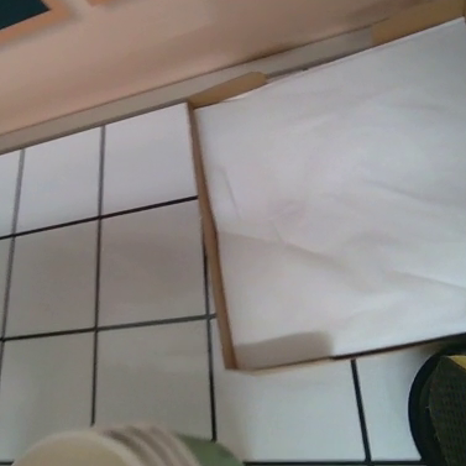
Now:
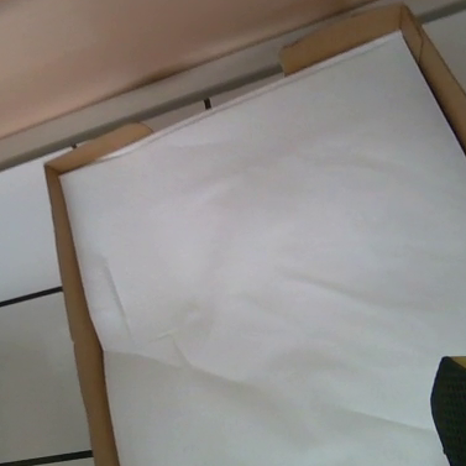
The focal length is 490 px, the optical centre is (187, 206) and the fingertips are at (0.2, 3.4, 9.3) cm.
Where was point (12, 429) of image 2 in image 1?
[132, 300]
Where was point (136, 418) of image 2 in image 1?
[240, 277]
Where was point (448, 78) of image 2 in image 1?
out of view
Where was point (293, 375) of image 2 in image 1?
[362, 248]
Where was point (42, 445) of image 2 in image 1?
[155, 312]
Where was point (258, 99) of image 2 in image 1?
[351, 61]
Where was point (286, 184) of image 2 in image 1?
[367, 120]
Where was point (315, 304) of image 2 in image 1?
[383, 201]
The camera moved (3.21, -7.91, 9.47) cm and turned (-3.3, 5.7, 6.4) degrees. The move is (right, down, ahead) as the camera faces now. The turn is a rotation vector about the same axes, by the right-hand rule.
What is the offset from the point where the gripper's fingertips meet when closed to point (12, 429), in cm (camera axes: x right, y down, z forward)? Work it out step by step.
Same point in image 1: (132, 300)
Lens distortion: small
With the camera's turn undone = (132, 300) rotated by (3.3, -5.7, -6.4) degrees = (92, 281)
Shift in y = 281 - 429 = -148 px
Pixels from centre = 281 - 206 = 75 px
Depth = (focal length · move down - pixels from centre · move ahead) / shift = (490 · (-7.91) - 75 · 9.47) / (-148) = (-3875.9 - 710.25) / (-148) = -4586.15 / (-148) = 31.0 cm
Right of the camera ≈ -11.2 cm
Down from the camera ≈ 14.3 cm
Offset = (right, down, depth) - fingertips = (-11.2, 14.3, 31.0) - (0.2, 3.4, 9.3) = (-11.4, 10.9, 21.7) cm
Would closing now pinch that exact spot? no
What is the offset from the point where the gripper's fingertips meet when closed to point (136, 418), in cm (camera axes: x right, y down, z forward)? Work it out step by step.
Same point in image 1: (240, 277)
Lens distortion: small
With the camera's turn undone = (240, 277) rotated by (3.3, -5.7, -6.4) degrees = (197, 245)
Shift in y = 245 - 418 = -173 px
Pixels from centre = 245 - 206 = 39 px
Depth = (focal length · move down - pixels from centre · move ahead) / shift = (490 · (-7.91) - 39 · 9.47) / (-173) = (-3875.9 - 369.33) / (-173) = -4245.23 / (-173) = 24.5 cm
Right of the camera = (x - centre x) · depth / focal length = (136 - 187) · 24.5 / 490 = -2.5 cm
Down from the camera = (y - centre y) · depth / focal length = (418 - 206) · 24.5 / 490 = 10.6 cm
Offset = (right, down, depth) - fingertips = (-2.5, 10.6, 24.5) - (0.2, 3.4, 9.3) = (-2.7, 7.2, 15.2) cm
Would closing now pinch that exact spot? no
